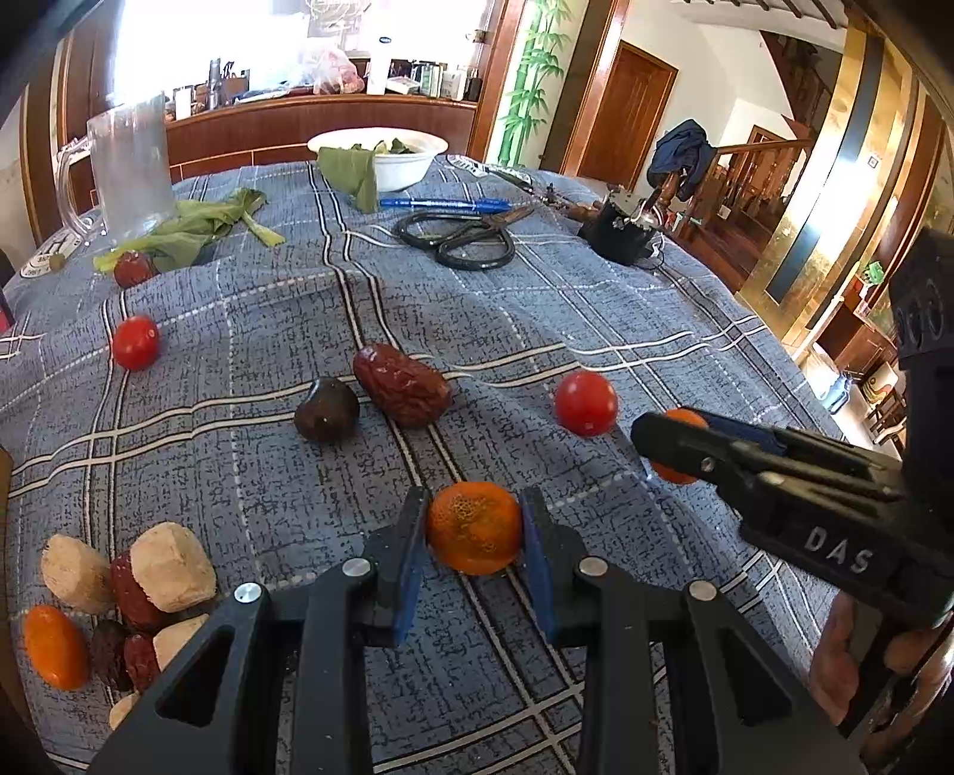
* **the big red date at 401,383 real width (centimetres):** 2.5
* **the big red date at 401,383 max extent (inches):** 1.7
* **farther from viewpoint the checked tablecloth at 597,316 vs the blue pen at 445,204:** blue pen
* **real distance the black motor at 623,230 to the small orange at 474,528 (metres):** 0.292
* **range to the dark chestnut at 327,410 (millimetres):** 127
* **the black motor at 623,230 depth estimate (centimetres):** 28.1
